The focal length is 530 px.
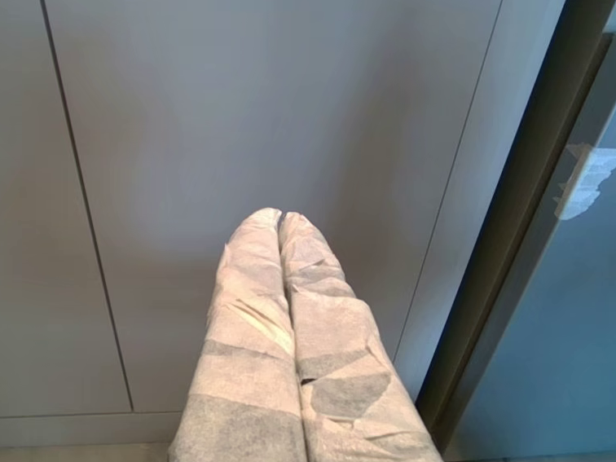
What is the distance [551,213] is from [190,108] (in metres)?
0.445

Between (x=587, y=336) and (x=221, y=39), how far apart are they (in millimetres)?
667

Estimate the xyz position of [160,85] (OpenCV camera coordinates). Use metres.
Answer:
(-0.159, -0.157, 0.558)

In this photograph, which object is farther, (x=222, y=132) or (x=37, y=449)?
(x=37, y=449)

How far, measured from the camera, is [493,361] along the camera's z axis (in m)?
0.835

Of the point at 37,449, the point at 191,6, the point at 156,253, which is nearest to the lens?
the point at 191,6

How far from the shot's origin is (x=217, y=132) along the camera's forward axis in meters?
0.607

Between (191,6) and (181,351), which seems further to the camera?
(181,351)

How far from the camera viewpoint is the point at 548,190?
682 millimetres

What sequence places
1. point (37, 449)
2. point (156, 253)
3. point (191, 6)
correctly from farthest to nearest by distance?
point (37, 449) → point (156, 253) → point (191, 6)

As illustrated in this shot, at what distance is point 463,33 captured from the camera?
1.952 ft

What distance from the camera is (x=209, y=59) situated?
0.552 metres

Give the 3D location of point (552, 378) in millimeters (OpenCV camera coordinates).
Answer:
(382, 234, 885)

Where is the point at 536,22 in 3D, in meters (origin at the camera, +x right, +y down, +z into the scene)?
(0.236, -0.219, 0.606)

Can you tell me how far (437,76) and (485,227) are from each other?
26.9 centimetres

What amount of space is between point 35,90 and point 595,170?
0.611 meters

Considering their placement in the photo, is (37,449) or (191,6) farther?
(37,449)

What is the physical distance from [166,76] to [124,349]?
0.462 m

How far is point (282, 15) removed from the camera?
54.2 cm

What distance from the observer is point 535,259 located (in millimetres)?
713

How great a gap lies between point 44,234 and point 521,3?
0.605 m

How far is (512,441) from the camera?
39.73 inches

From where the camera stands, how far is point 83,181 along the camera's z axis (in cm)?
61.1
